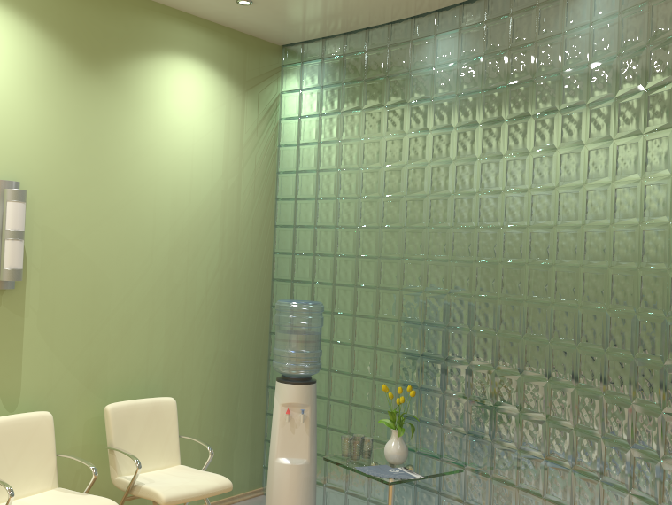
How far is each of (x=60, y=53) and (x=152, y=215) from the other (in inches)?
44.5

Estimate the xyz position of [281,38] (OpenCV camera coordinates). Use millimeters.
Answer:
(-397, -1546, 5650)

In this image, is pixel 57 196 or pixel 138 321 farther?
pixel 138 321

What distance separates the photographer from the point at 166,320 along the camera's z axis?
5.05 metres

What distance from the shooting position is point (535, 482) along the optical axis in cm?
417

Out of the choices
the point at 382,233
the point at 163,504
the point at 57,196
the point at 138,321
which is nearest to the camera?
the point at 163,504

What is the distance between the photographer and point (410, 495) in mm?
4947

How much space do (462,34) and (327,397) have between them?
8.39 ft

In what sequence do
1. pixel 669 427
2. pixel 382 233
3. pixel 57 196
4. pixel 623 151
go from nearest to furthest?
pixel 669 427
pixel 623 151
pixel 57 196
pixel 382 233

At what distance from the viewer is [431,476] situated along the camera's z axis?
172 inches

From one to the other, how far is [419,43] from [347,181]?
1029mm

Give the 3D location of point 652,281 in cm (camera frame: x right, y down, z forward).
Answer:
(137, 12, 349)

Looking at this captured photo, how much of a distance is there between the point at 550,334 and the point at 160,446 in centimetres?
235

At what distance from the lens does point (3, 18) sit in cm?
407

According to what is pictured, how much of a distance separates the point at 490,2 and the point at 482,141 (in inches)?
31.7

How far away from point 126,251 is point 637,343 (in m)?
2.92

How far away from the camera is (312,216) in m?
5.62

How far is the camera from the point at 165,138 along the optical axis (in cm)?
499

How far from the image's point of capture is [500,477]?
14.4 feet

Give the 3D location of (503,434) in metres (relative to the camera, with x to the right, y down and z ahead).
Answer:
(0.92, 1.00, 4.38)

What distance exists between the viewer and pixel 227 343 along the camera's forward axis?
5509 millimetres

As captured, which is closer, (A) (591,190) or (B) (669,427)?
(B) (669,427)

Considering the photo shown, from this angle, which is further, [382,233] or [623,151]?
[382,233]
